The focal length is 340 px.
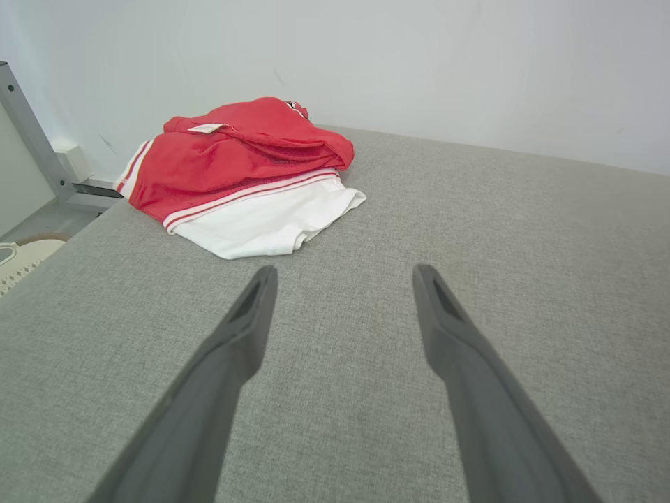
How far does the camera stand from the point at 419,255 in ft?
0.856

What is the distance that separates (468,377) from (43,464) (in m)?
0.230

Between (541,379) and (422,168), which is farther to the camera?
(422,168)

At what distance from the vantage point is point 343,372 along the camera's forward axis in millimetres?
199

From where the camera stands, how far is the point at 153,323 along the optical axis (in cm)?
23.0

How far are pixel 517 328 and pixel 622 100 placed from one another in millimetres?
509

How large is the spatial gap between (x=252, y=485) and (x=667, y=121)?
28.21 inches

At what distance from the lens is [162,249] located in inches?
11.07

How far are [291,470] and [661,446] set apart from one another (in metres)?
0.196

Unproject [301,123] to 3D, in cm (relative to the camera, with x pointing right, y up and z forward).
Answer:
(-3.4, 13.2, 35.6)

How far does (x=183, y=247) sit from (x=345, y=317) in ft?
0.493

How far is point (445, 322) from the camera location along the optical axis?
0.275 ft

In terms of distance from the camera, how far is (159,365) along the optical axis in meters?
0.208

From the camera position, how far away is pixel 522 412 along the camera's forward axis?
0.060 meters

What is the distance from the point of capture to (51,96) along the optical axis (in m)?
0.781

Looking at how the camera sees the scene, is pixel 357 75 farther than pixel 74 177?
No

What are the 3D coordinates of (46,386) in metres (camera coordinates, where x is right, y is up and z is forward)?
(-0.179, -0.084, 0.203)

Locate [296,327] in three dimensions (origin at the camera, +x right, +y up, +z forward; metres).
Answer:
(-0.025, -0.050, 0.221)

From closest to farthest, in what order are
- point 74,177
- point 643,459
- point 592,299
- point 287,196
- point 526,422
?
point 526,422 < point 643,459 < point 592,299 < point 287,196 < point 74,177

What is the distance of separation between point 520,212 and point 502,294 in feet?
0.353

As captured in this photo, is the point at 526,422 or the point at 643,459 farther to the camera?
the point at 643,459

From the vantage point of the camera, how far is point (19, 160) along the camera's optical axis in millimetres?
729

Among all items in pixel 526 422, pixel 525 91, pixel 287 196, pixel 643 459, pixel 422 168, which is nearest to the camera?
pixel 526 422
